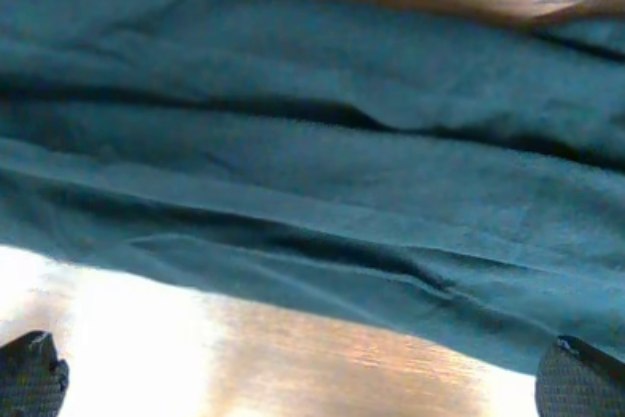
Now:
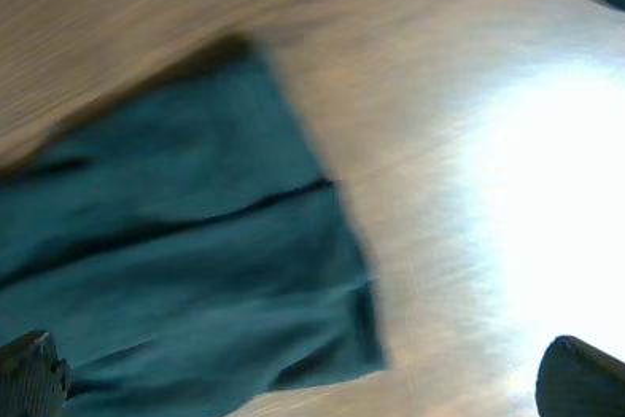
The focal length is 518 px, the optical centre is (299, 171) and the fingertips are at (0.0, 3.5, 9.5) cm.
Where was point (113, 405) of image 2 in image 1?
[434, 302]
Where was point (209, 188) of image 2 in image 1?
out of view
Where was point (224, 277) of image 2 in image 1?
out of view
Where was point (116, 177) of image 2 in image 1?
out of view
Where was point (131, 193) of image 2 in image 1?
out of view
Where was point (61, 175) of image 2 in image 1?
[579, 57]
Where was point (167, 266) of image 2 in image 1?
out of view
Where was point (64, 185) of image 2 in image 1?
[573, 69]
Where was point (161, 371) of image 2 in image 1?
[500, 299]
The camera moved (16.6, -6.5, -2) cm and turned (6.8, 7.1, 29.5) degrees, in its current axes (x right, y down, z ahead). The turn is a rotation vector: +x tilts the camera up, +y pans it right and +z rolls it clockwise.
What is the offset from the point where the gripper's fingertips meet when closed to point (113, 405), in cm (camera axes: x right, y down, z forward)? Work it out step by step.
Same point in image 1: (434, 302)
Lens distortion: small
Without the rotation = (434, 302) rotated by (-6.8, -7.1, -29.5) degrees = (435, 293)
Disparity in x = 435 - 113 = 322 px
Pixels from centre = 435 - 299 = 136 px
Depth = (focal length * move right - pixels from centre * move ahead) / disparity = (518 * 16.6 - 136 * (-2)) / 322 = (8598.8 - (-272)) / 322 = 8870.8 / 322 = 27.5 cm
Right of the camera = (x - centre x) * depth / focal length = (113 - 299) * 27.5 / 518 = -9.9 cm
Down from the camera = (y - centre y) * depth / focal length = (405 - 171) * 27.5 / 518 = 12.4 cm
Offset = (right, down, depth) - fingertips = (-9.9, 12.4, 27.5) - (0.0, 3.5, 9.5) = (-9.9, 8.9, 18.0) cm
Between the fingers? no
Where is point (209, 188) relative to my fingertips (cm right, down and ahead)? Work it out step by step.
Same point in image 1: out of view, so can't triangulate
Depth: about 24.1 cm
Right of the camera = (x - centre x) * depth / focal length = (209 - 299) * 24.1 / 518 = -4.2 cm
Down from the camera = (y - centre y) * depth / focal length = (188 - 171) * 24.1 / 518 = 0.8 cm
Offset = (right, down, depth) - fingertips = (-4.2, 0.8, 24.1) - (0.0, 3.5, 9.5) = (-4.2, -2.7, 14.6) cm
Between the fingers? no
